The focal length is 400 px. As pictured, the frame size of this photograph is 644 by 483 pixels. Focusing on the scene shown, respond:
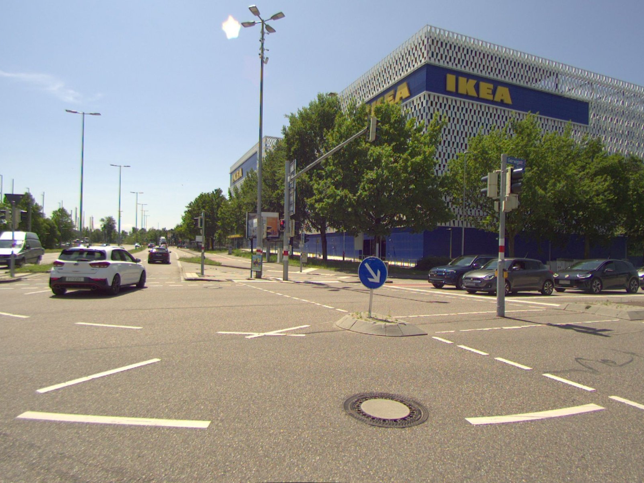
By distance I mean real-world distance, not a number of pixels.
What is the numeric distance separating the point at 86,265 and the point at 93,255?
1.41ft

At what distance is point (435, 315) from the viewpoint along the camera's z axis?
28.3ft

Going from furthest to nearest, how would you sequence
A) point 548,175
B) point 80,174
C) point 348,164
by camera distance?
point 348,164 > point 548,175 > point 80,174

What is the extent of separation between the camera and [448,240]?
43078 mm

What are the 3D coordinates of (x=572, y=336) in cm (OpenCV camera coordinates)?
(426, 156, 697)

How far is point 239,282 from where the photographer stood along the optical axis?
54.5 ft

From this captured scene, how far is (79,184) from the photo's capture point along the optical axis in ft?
106

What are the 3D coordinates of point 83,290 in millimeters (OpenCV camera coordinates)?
(-7553, 1472, 12172)

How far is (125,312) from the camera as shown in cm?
836

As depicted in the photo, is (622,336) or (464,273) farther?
(464,273)

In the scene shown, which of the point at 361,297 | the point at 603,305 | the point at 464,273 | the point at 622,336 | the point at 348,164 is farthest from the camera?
the point at 348,164

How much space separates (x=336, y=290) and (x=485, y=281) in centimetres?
588

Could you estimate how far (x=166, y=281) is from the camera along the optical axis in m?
16.5

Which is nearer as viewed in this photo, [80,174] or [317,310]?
[317,310]

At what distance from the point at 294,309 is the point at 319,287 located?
653 cm

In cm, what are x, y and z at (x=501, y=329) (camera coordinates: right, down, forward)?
(327, 154, 741)

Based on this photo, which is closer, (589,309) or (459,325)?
(459,325)

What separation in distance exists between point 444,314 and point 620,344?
3040mm

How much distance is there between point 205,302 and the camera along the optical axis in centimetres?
1009

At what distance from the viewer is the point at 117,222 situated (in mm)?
54815

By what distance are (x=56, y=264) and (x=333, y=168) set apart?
28.6 meters

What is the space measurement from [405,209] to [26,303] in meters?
28.2

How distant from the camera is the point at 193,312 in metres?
8.65
